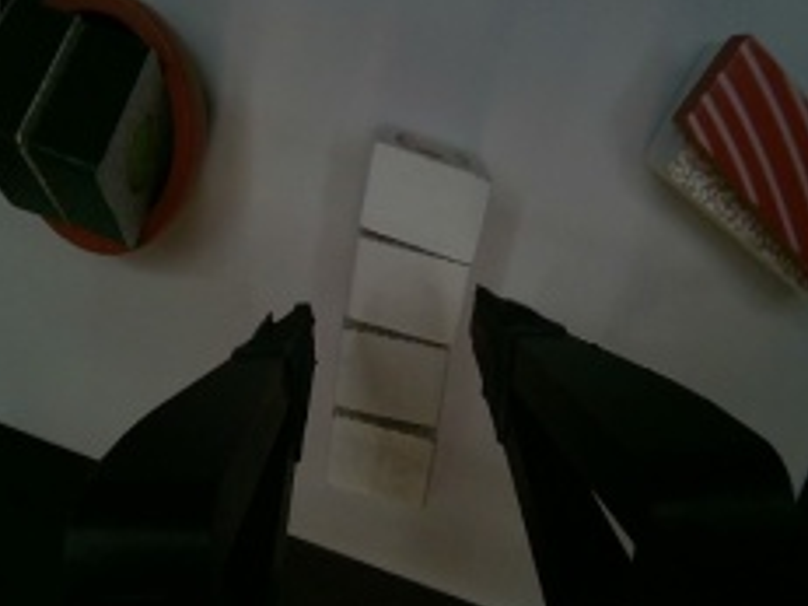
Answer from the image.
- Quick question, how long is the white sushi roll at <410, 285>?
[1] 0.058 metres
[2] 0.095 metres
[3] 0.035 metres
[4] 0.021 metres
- 3
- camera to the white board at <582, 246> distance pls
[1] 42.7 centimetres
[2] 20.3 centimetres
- 2
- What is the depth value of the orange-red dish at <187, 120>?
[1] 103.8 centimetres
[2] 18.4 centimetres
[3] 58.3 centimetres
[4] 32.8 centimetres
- 2
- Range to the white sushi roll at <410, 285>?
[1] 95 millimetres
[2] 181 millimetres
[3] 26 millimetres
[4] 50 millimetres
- 2
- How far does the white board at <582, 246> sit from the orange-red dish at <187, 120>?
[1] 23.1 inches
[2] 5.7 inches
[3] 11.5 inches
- 2
